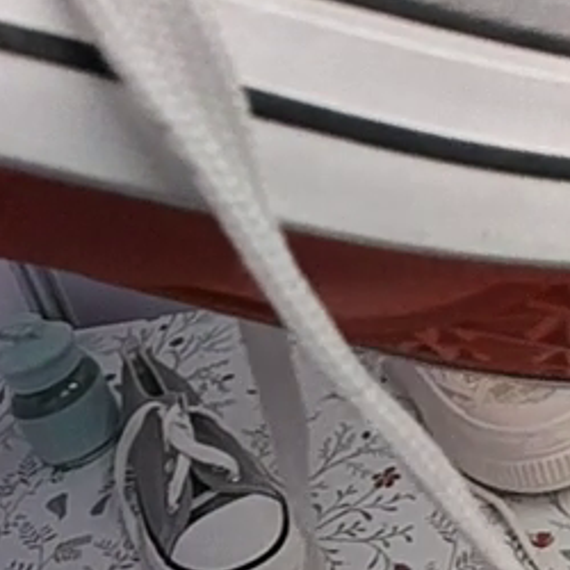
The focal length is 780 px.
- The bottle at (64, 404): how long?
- 12.1 centimeters.
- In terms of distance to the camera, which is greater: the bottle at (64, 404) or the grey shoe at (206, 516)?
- The bottle.
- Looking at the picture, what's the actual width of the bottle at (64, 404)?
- 7.6 centimeters.
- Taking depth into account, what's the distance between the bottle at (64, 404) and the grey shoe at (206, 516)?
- 18.9 centimeters.
